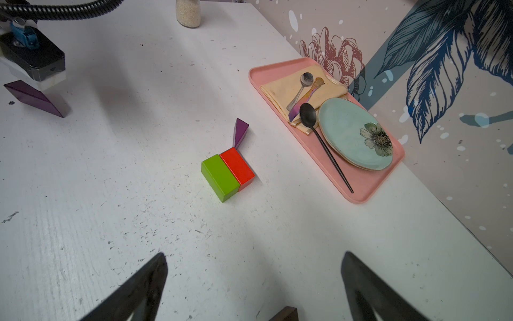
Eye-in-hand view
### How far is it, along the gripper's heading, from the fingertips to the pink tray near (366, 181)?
approx. 26.1 cm

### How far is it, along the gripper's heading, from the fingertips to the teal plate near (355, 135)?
approx. 35.6 cm

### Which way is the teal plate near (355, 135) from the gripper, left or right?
right

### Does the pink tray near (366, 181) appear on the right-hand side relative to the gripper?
yes

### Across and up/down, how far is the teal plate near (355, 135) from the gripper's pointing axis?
right: 24.0 cm / down: 6.1 cm

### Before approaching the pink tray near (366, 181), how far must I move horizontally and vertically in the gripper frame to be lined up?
right: 23.2 cm / down: 12.2 cm

